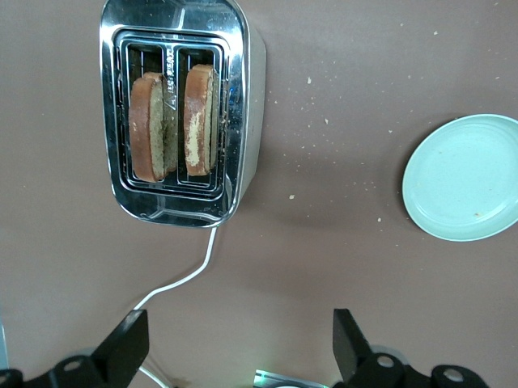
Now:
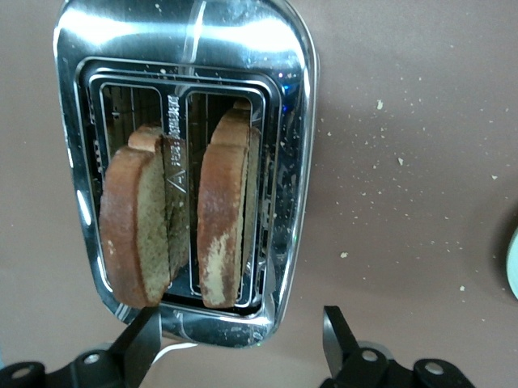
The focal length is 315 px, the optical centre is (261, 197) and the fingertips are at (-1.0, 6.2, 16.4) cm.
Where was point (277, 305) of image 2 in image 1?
[233, 188]
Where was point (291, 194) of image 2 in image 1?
[238, 107]
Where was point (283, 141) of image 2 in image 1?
[232, 75]
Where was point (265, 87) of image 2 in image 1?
[221, 45]
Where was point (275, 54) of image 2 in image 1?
[226, 25]
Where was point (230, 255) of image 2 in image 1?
[201, 125]
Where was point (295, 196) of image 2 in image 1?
[240, 109]
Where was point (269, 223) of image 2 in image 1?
[226, 128]
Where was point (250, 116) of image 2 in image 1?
[213, 62]
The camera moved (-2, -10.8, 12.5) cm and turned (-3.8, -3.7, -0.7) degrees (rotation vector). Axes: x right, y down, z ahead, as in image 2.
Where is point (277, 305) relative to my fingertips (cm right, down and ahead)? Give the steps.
Match in image 1: (233, 188)
Lens distortion: small
Without the rotation = (233, 188) rotated by (3.8, 3.7, 0.7) degrees = (254, 167)
Disparity in y = 167 - 305 = -138 px
Pixels from centre = 167 - 197 = -30 px
Depth = (focal length * move down - pixels from centre * move ahead) / disparity = (315 * (-10.8) - (-30) * 12.5) / (-138) = (-3402 - (-375)) / (-138) = -3027 / (-138) = 21.9 cm
Right of the camera = (x - centre x) * depth / focal length = (277 - 261) * 21.9 / 315 = 1.1 cm
Down from the camera = (y - centre y) * depth / focal length = (305 - 197) * 21.9 / 315 = 7.5 cm
Offset = (right, down, depth) - fingertips = (1.1, 7.5, 21.9) - (-1.0, 6.2, 16.4) = (2.1, 1.3, 5.5) cm
Between the fingers? no
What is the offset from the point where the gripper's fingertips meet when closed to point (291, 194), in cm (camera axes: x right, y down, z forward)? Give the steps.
Match in image 1: (238, 107)
Lens distortion: small
Without the rotation = (238, 107) rotated by (3.8, 3.7, 0.7) degrees = (259, 84)
Disparity in y = 84 - 194 = -110 px
Pixels from centre = 84 - 197 = -113 px
Depth = (focal length * move down - pixels from centre * move ahead) / disparity = (315 * (-10.8) - (-113) * 12.5) / (-110) = (-3402 - (-1412.5)) / (-110) = -1989.5 / (-110) = 18.1 cm
Right of the camera = (x - centre x) * depth / focal length = (291 - 261) * 18.1 / 315 = 1.7 cm
Down from the camera = (y - centre y) * depth / focal length = (194 - 197) * 18.1 / 315 = -0.2 cm
Offset = (right, down, depth) - fingertips = (1.7, -0.2, 18.1) - (-1.0, 6.2, 16.4) = (2.7, -6.4, 1.7) cm
Between the fingers? no
